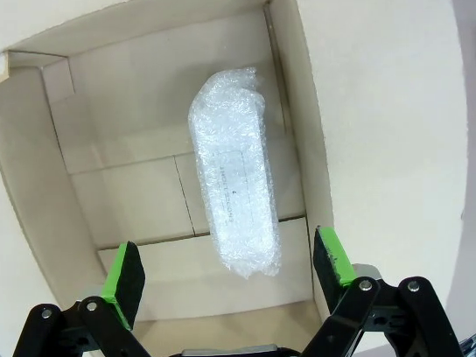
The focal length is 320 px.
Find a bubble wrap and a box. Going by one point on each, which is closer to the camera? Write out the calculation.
Bubble wrap: pixel (226, 116), depth ~ 22.4 cm
Box: pixel (65, 156), depth ~ 32.9 cm
Compare the depths: 22.4 < 32.9
Closer: bubble wrap
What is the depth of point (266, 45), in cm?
28.5
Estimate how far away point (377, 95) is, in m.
0.19
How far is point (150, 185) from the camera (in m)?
0.33
